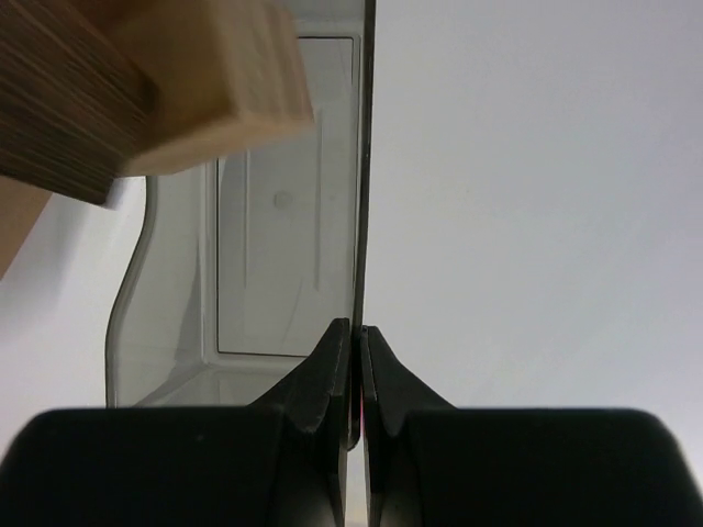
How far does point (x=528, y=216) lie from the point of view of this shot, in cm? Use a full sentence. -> The estimated depth of point (x=528, y=216) from the camera is 56.9 centimeters.
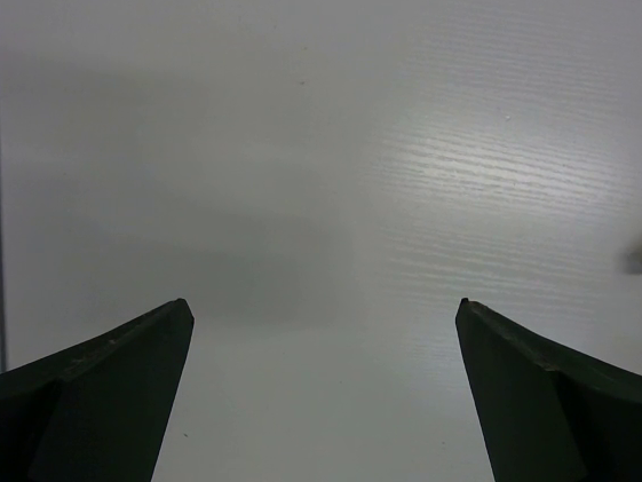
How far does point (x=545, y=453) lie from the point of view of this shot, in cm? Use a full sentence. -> The estimated depth of point (x=545, y=453) from the camera is 8.2 centimeters.
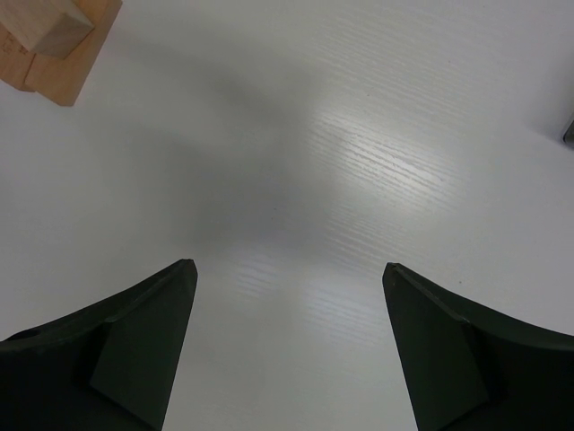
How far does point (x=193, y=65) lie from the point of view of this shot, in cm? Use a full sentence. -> The estimated depth of point (x=193, y=65) from the camera is 22.5 centimeters.
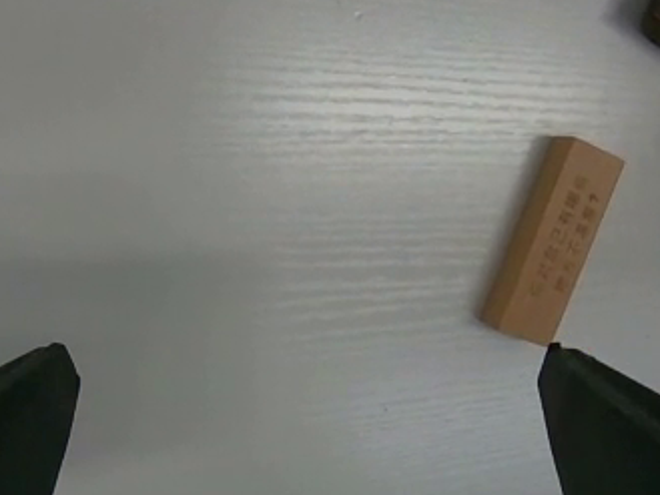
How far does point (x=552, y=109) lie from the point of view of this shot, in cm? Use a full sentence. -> The estimated depth of point (x=552, y=109) from the camera is 28.9 centimeters.
